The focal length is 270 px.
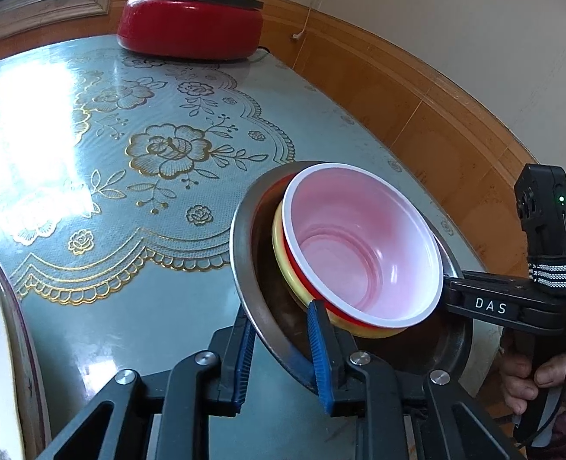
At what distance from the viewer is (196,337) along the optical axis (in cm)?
14.3

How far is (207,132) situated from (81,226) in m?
0.173

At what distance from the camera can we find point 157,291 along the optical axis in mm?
151

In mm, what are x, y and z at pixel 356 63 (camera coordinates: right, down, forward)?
(373, -846, 1123)

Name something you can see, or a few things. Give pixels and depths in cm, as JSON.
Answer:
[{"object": "steel basin", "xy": [248, 282], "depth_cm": 11.4}, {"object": "pink bowl", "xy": [362, 247], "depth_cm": 19.3}, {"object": "yellow bowl", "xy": [283, 256], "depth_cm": 12.8}, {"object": "bench", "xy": [144, 316], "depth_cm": 13.8}]

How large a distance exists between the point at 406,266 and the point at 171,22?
520mm

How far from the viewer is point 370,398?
5.8cm

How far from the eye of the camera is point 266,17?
113.9cm

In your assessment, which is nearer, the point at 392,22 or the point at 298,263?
the point at 298,263

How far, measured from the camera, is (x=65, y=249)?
13.9 centimetres

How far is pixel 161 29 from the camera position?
34.3 cm

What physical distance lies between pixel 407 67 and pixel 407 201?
3.637ft

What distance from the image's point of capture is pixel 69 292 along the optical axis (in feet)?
0.410

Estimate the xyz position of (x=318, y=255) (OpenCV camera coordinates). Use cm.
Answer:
(2.5, 1.8, 18.5)

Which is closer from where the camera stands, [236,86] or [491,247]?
[236,86]

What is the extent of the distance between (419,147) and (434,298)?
3.473 feet

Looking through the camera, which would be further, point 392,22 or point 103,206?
point 392,22

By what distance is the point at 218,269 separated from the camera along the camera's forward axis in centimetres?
17.7
